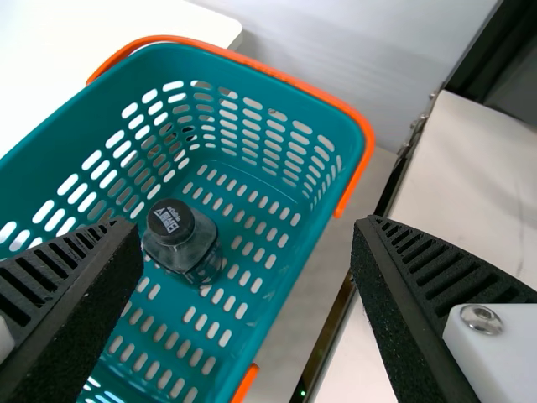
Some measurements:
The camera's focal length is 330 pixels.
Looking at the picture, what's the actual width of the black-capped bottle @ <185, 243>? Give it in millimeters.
65 mm

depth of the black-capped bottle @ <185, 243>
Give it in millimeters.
305 mm

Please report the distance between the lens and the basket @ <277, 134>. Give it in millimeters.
413 mm

